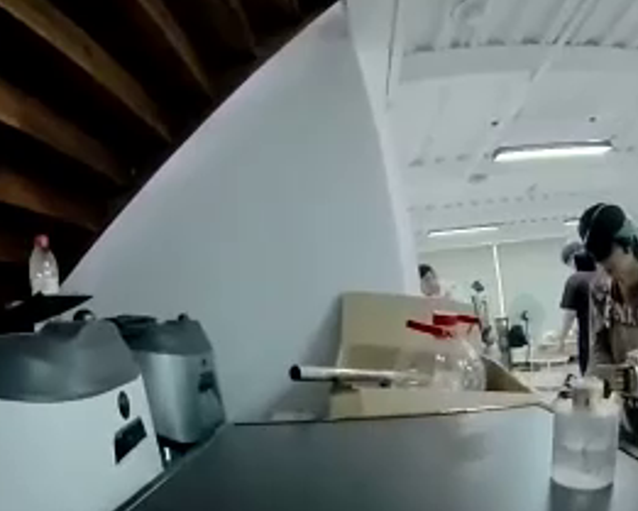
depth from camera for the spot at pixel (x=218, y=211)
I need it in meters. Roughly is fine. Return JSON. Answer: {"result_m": 1.6}
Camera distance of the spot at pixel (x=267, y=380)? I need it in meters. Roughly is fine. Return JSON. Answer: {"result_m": 1.5}
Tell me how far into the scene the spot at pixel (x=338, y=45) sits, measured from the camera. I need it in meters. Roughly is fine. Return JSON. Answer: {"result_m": 1.8}
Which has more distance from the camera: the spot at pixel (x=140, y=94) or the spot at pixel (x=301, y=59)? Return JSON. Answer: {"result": "spot at pixel (x=301, y=59)"}
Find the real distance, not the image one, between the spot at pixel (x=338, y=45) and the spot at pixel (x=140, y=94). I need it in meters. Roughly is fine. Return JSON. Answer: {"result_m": 1.0}
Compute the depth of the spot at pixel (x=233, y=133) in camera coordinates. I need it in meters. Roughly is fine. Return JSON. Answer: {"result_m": 1.7}
